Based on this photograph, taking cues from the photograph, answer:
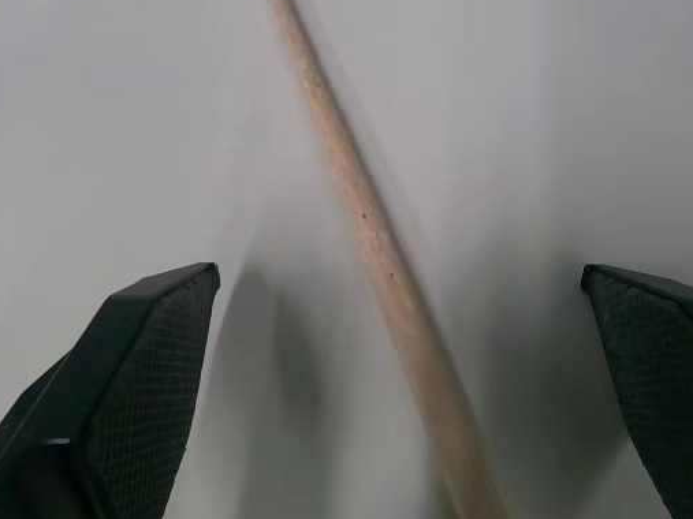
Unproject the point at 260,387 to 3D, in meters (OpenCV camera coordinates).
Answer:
(-0.016, 0.023, 0.099)

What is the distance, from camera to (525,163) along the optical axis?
4.46 inches

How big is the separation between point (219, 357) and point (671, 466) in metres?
0.07

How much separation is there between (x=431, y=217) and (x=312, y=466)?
0.172ft

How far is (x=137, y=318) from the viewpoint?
70 mm

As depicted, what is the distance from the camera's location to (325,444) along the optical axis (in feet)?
0.31

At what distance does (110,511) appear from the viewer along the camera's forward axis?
0.199ft

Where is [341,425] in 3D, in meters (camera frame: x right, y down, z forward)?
(-0.001, 0.029, 0.095)

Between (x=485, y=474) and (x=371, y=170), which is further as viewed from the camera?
(x=371, y=170)

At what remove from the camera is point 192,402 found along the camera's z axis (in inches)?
3.26

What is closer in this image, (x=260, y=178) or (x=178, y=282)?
(x=178, y=282)

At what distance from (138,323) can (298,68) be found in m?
0.08

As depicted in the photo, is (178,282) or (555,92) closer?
(178,282)

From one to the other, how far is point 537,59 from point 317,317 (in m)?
0.08

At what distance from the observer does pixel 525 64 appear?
0.416ft

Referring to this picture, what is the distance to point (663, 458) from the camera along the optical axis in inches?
2.97

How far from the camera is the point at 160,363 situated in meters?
0.07

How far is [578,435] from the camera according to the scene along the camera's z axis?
0.09 meters

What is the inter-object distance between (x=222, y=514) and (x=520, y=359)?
0.06m

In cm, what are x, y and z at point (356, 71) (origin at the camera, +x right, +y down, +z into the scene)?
(0.2, -4.6, 13.2)

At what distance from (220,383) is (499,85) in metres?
0.09
